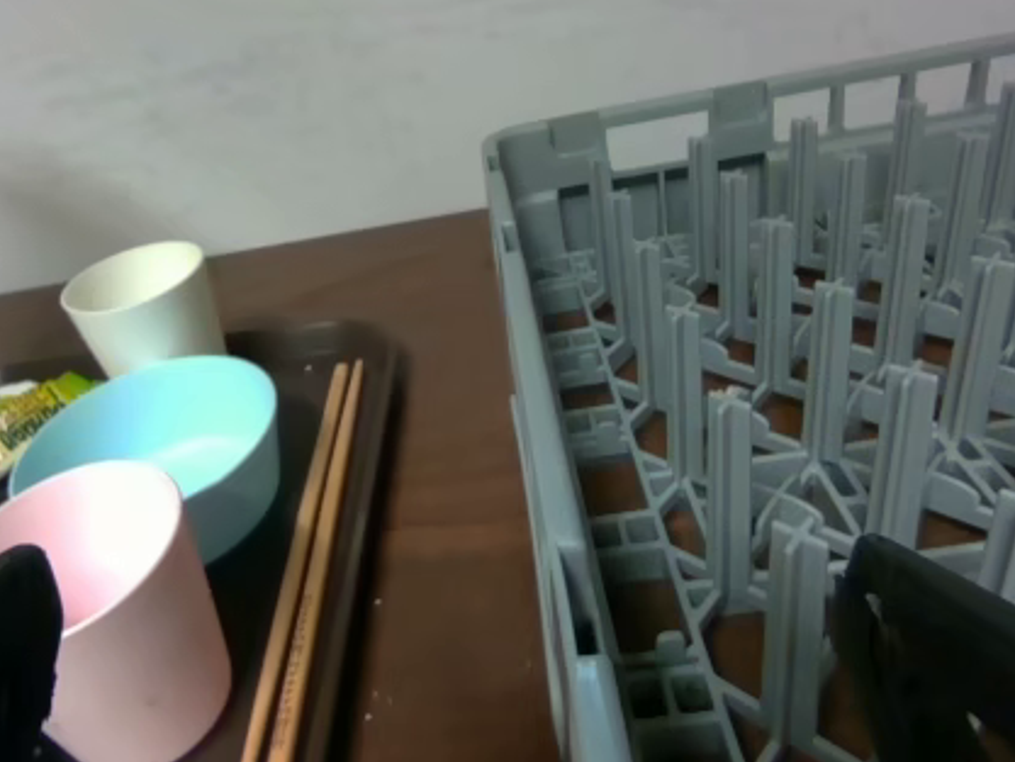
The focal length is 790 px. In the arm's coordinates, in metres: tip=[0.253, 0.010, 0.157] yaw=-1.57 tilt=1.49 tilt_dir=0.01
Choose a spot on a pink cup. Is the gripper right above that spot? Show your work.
Pink cup: pixel (139, 695)
Spot straight below the gripper: below the picture
Error right in the picture ≈ -0.111 m
Error up in the picture ≈ 0.080 m
Picture right, in the arm's axes = (cos(yaw), sin(yaw)) = (cos(-1.57), sin(-1.57)) = (0.001, -1.000)
Picture up, in the arm's axes = (-sin(yaw), cos(yaw)) = (1.000, 0.001)
Move = error right * picture right + error up * picture up = -0.111 * (0.001, -1.000) + 0.080 * (1.000, 0.001) = (0.080, 0.111) m
New position = tip + move = (0.253, 0.010) + (0.080, 0.111) = (0.333, 0.121) m
Length of the move = sqrt(0.080^2 + 0.111^2) = 0.137 m
Lined up (within 0.02 m)? 0.137 >= 0.02, so no
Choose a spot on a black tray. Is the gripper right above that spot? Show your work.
Black tray: pixel (298, 351)
Spot straight below the gripper: below the picture
Error right in the picture ≈ -0.117 m
Error up in the picture ≈ 0.341 m
Picture right, in the arm's axes = (cos(yaw), sin(yaw)) = (cos(-1.57), sin(-1.57)) = (0.001, -1.000)
Picture up, in the arm's axes = (-sin(yaw), cos(yaw)) = (1.000, 0.001)
Move = error right * picture right + error up * picture up = -0.117 * (0.001, -1.000) + 0.341 * (1.000, 0.001) = (0.341, 0.117) m
New position = tip + move = (0.253, 0.010) + (0.341, 0.117) = (0.594, 0.127) m
Length of the move = sqrt(0.341^2 + 0.117^2) = 0.361 m
Lined up (within 0.02 m)? 0.361 >= 0.02, so no
